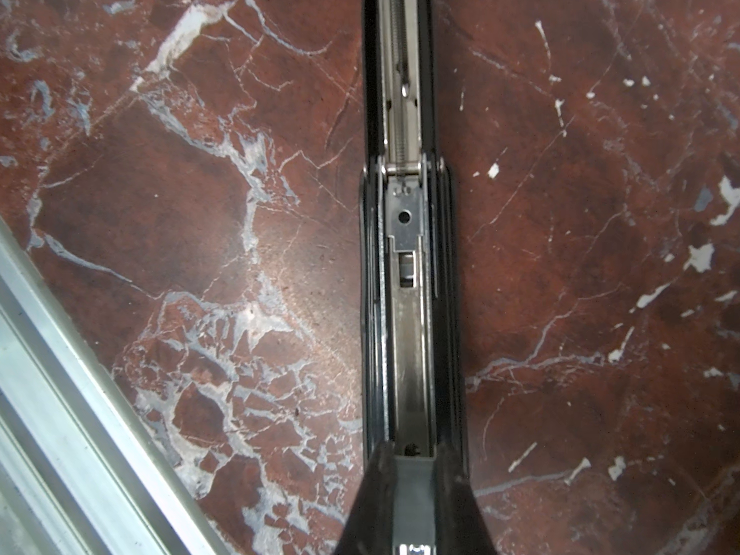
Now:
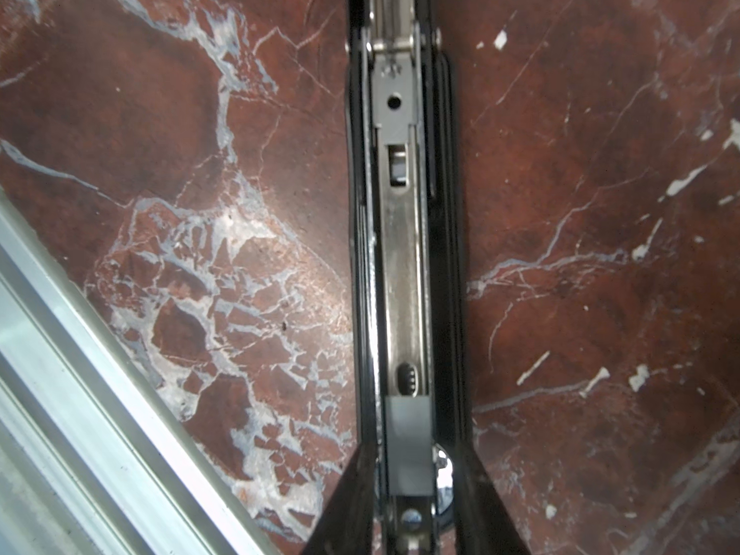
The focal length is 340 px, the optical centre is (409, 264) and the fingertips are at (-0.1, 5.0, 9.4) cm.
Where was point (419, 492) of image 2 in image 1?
out of view
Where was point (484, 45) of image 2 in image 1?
[479, 174]
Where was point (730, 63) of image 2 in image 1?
[686, 199]
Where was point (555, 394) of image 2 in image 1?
[542, 482]
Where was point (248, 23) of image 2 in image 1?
[276, 146]
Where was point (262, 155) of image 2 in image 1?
[283, 258]
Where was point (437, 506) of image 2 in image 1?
out of view
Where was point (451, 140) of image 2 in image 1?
[452, 250]
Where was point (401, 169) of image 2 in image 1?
[409, 273]
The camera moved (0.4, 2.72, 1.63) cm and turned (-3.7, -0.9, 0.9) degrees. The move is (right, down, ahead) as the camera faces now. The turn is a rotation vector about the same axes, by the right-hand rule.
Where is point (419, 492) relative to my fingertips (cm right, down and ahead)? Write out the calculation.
In image 1: out of view, so can't triangulate
Estimated depth ≈ 9.5 cm
Right of the camera ≈ 0.3 cm
Down from the camera ≈ 6.0 cm
From the fingertips = (right, down, depth) - fingertips = (0.3, 6.0, 9.5) - (-0.1, 5.0, 9.4) = (0.4, 1.0, 0.1) cm
Between the fingers? yes
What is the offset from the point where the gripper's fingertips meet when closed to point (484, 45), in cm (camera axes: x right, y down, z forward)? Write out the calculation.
In image 1: (479, 174)
Lens distortion: small
Without the rotation = (479, 174) rotated by (3.7, 0.9, -0.9) degrees = (484, 149)
Parallax in y = 149 - 45 = 104 px
Pixels from centre = 149 - 264 = -115 px
Depth = (focal length × move down - pixels from centre × move ahead) / parallax = (340 × 2.72 - (-115) × 1.63) / 104 = (924.8 - (-187.45)) / 104 = 1112.25 / 104 = 10.7 cm
Right of the camera ≈ 2.4 cm
Down from the camera ≈ -6.5 cm
From the fingertips = (right, down, depth) - fingertips = (2.4, -6.5, 10.7) - (-0.1, 5.0, 9.4) = (2.5, -11.5, 1.3) cm
Between the fingers? no
